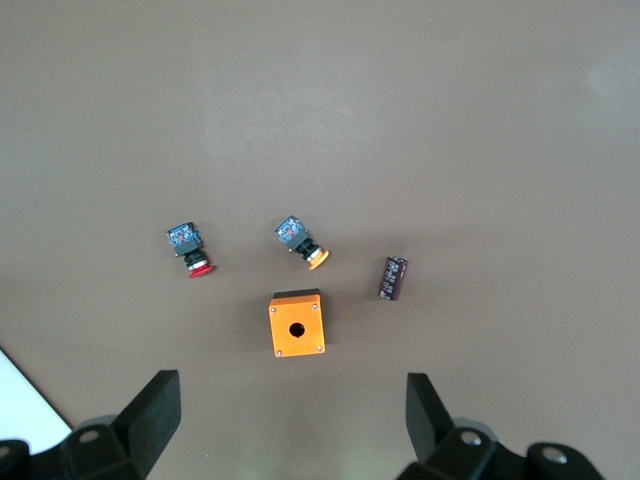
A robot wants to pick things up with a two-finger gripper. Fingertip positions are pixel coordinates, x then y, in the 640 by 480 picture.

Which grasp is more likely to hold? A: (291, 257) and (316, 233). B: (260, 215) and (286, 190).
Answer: A

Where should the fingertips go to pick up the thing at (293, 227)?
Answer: [[280, 259], [323, 226]]

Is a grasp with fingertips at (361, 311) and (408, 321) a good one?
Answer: No

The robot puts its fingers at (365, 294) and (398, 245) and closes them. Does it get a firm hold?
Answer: No

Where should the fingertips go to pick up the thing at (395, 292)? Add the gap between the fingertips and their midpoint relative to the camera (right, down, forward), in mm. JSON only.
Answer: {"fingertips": [[376, 272], [406, 279]], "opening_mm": 48, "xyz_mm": [105, 53, 588]}

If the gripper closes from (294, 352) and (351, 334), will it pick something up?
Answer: No

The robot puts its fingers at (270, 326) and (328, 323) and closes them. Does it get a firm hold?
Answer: Yes

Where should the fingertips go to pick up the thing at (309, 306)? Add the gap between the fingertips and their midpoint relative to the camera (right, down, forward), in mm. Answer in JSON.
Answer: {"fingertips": [[268, 324], [328, 318]], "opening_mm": 90, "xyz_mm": [-36, 118, 575]}

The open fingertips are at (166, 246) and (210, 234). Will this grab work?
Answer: Yes

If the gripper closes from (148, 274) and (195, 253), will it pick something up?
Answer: No

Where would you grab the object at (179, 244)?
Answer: [[173, 256], [209, 242]]

